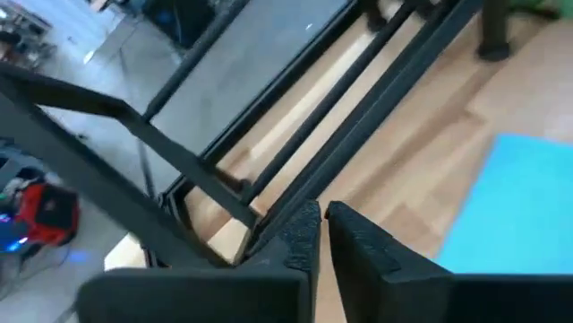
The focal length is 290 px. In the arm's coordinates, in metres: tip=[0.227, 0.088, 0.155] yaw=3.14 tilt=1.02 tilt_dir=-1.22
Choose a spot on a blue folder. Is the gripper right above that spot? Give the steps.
Blue folder: at (510, 236)
Where the gripper would land: (403, 285)
Error right in the image: about 0.079 m
Error up in the image: about 0.023 m
Image right, in the arm's axes = (cos(yaw), sin(yaw)) = (cos(3.14), sin(3.14)) = (-1.000, 0.002)
Image up, in the arm's axes = (-sin(yaw), cos(yaw)) = (-0.002, -1.000)
Move = error right * image right + error up * image up = 0.079 * (-1.000, 0.002) + 0.023 * (-0.002, -1.000) = (-0.079, -0.023) m
Goal = tip + move = (0.227, 0.088) + (-0.079, -0.023) = (0.148, 0.065) m
Distance to move = sqrt((-0.079)^2 + (-0.023)^2) = 0.082 m
Lined up (within 0.02 m)? 0.082 >= 0.02, so no
